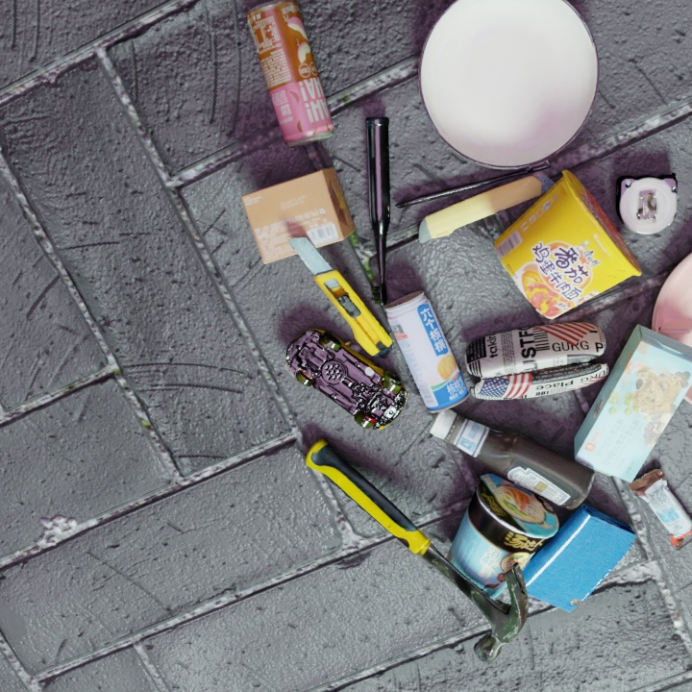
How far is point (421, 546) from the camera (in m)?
1.016
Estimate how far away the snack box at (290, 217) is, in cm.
97.0
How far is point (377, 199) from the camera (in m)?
0.989
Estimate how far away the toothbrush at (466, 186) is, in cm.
99.2
